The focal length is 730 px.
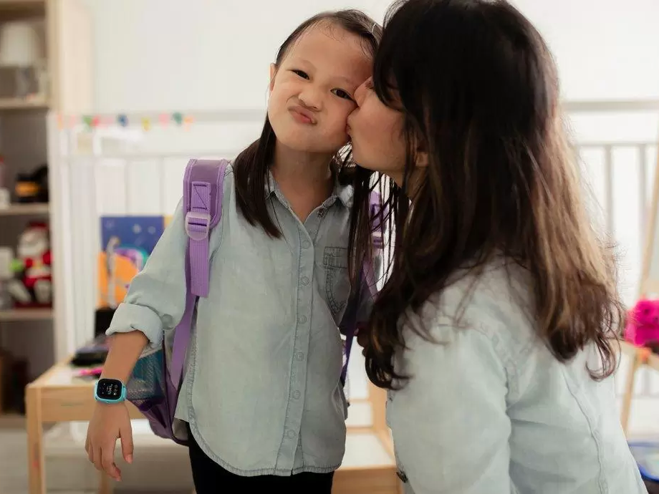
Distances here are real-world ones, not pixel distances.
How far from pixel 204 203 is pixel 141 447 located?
148 centimetres

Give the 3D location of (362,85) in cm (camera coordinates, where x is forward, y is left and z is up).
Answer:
(90, -4, 20)

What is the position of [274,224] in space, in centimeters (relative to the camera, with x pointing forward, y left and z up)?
(99, 7, 3)

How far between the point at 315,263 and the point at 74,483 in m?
1.69

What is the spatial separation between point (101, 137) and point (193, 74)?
0.91 meters

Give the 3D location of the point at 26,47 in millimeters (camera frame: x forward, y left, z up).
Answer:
(2973, 1239, 815)

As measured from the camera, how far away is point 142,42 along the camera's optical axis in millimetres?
3415

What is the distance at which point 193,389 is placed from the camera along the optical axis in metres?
0.99

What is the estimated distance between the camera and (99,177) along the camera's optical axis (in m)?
2.51

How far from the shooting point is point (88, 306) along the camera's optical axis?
2.45 metres

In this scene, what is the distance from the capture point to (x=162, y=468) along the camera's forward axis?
7.44 ft

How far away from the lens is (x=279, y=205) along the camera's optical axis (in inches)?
39.8

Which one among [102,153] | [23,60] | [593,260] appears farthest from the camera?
[23,60]

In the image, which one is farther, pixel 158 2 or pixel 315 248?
pixel 158 2

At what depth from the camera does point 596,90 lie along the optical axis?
3430 mm

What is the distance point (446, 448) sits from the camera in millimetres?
691

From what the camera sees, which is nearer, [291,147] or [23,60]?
[291,147]

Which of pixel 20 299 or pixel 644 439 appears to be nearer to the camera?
pixel 644 439

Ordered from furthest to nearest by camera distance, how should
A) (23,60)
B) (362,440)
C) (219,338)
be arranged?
1. (23,60)
2. (362,440)
3. (219,338)

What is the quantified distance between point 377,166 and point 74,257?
5.65 feet

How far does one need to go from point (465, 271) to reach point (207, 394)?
0.42 meters

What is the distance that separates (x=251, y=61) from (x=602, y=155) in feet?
5.60

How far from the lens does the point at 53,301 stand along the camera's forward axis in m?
2.99
